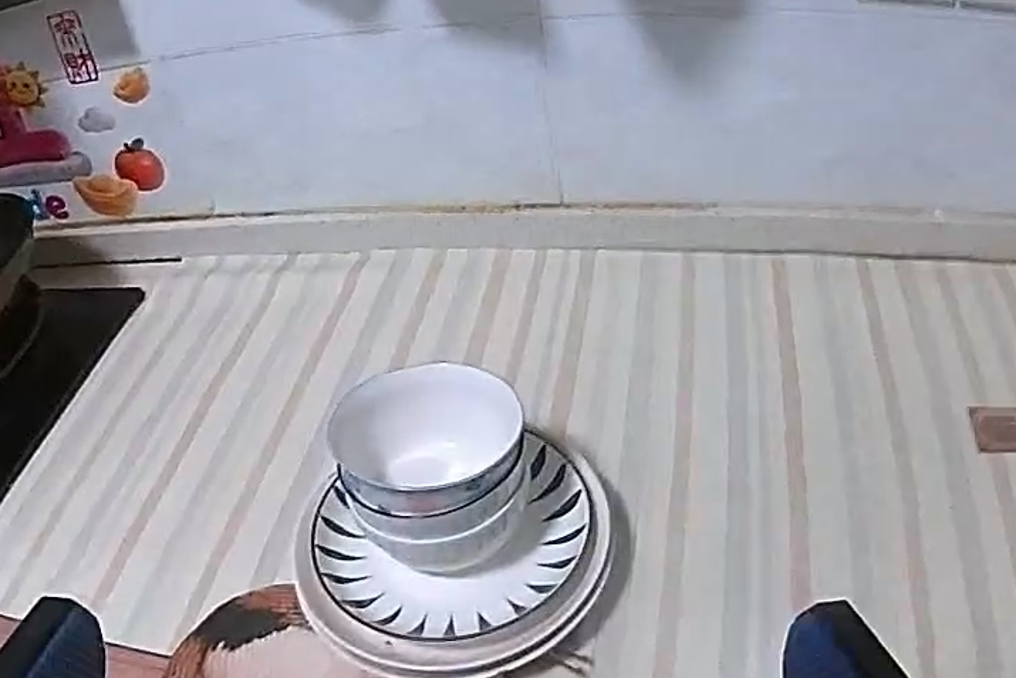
the small brown label depth value: 57.2 cm
object width the bowl at x=427, y=438: 11.3 cm
